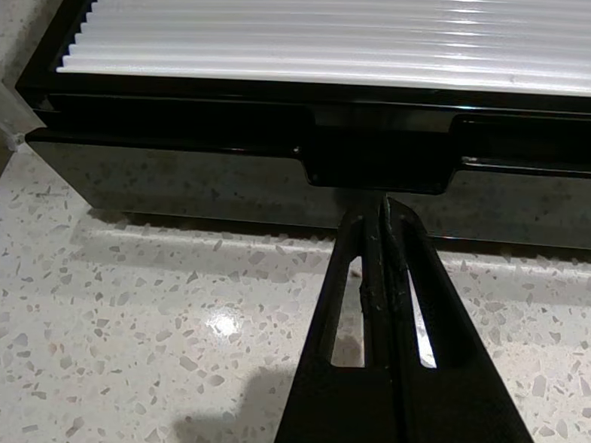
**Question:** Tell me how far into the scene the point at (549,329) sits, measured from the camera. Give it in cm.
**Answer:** 16.1

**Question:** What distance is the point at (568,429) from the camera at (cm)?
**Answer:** 14.4

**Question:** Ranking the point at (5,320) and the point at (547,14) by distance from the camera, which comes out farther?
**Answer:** point at (5,320)

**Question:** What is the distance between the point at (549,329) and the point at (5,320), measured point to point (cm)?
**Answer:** 19.5

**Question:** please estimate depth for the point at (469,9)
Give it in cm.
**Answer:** 14.6

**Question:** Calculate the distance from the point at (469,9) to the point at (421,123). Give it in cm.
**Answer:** 4.3

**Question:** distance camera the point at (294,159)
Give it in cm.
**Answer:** 14.2

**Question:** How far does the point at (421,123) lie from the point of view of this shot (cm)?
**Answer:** 13.3

